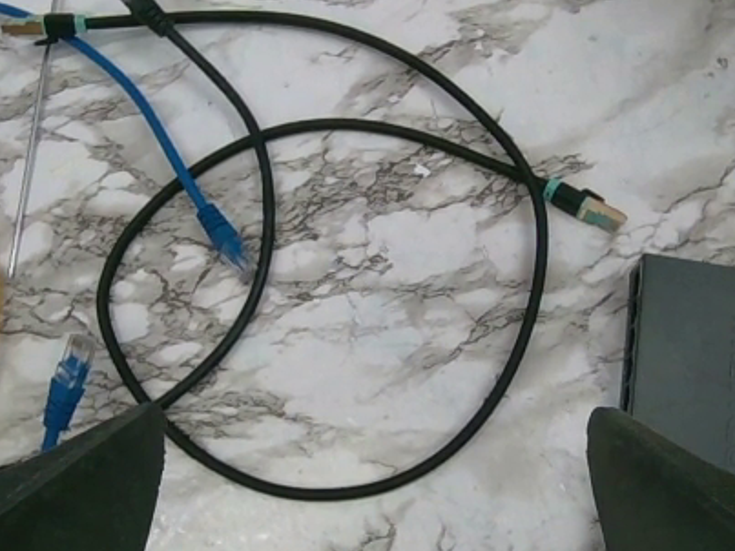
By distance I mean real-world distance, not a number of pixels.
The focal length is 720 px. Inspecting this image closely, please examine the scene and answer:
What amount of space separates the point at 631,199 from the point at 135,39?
0.969 ft

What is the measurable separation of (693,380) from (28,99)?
15.13 inches

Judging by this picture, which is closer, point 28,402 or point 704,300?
point 704,300

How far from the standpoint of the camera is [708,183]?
0.38m

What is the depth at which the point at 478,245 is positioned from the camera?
37.3cm

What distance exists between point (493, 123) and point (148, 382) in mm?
222

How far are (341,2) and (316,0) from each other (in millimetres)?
15

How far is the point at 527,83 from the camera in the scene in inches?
16.00

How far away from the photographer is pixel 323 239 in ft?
1.24

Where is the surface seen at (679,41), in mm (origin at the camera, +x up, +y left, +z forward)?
(135, -180, 412)

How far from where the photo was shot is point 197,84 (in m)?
0.42

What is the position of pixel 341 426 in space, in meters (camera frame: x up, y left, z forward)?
(-0.073, 0.012, 0.343)

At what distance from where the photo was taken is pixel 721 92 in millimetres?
398

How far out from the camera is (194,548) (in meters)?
0.33

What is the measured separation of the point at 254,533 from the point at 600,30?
13.16 inches

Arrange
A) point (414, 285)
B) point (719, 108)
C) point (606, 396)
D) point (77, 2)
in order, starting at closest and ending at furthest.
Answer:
point (606, 396) → point (414, 285) → point (719, 108) → point (77, 2)

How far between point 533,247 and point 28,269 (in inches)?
10.38

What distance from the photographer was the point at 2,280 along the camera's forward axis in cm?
38.1

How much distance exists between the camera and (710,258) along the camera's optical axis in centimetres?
36.3

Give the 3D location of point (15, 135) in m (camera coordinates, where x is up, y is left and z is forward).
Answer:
(0.077, 0.195, 0.412)

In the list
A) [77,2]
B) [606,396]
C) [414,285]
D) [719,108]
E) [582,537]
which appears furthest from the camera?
[77,2]

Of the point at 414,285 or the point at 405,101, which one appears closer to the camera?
the point at 414,285

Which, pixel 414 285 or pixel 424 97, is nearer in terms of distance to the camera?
pixel 414 285
